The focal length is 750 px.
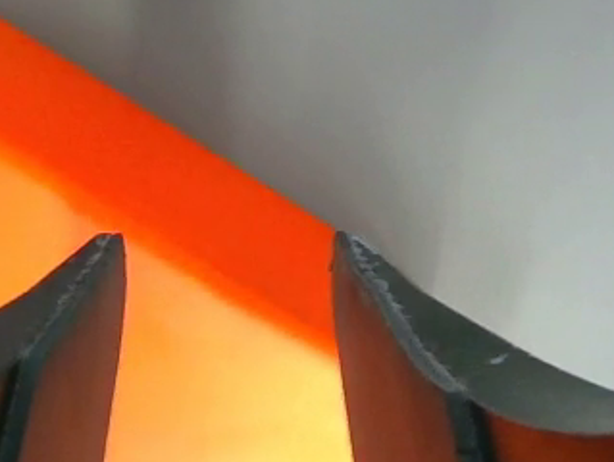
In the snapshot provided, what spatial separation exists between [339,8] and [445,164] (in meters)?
0.055

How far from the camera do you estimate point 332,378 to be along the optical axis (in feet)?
0.588

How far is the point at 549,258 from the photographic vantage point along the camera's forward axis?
0.235 metres

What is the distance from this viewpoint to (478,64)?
0.687ft

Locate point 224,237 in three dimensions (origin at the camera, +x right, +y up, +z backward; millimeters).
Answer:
(-21, -1, -185)

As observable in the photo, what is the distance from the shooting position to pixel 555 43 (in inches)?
8.11

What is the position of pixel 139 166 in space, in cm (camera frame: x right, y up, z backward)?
(-4.2, 1.6, -18.7)

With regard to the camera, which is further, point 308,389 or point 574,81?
point 574,81

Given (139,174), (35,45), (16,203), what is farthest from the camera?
(35,45)

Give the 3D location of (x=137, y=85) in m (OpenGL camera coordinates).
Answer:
(-0.050, 0.043, -0.217)

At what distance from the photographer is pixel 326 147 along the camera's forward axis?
0.731 ft

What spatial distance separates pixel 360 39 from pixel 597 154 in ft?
0.243

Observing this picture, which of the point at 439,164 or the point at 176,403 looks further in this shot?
the point at 439,164

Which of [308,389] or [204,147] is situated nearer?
[308,389]

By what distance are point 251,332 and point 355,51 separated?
0.085 meters

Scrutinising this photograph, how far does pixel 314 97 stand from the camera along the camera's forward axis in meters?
0.216

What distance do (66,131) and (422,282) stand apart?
12.0 cm

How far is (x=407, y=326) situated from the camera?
99 millimetres

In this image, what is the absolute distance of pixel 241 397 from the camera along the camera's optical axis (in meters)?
0.183

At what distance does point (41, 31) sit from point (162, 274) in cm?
9.2

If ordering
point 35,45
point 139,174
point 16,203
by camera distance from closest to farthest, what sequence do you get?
point 16,203, point 139,174, point 35,45

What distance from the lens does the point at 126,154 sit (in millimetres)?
187

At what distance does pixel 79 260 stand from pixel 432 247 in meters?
0.134
